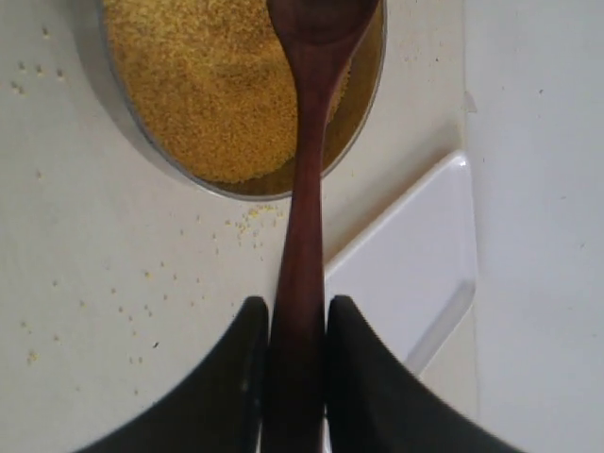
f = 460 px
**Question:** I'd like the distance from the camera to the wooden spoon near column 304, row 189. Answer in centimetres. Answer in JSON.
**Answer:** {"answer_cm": 10.8}

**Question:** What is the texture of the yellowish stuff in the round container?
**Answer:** Grainy, like small loose granules

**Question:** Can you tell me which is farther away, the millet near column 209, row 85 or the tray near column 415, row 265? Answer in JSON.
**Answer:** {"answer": "tray"}

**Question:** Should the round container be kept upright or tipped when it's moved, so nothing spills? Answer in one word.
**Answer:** Upright

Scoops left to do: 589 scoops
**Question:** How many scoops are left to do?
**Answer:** 589 scoops

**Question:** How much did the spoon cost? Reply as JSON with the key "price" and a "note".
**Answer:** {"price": null, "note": "The photo can't show what the spoon cost."}

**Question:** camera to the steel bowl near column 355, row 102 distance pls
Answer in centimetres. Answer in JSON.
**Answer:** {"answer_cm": 23.1}

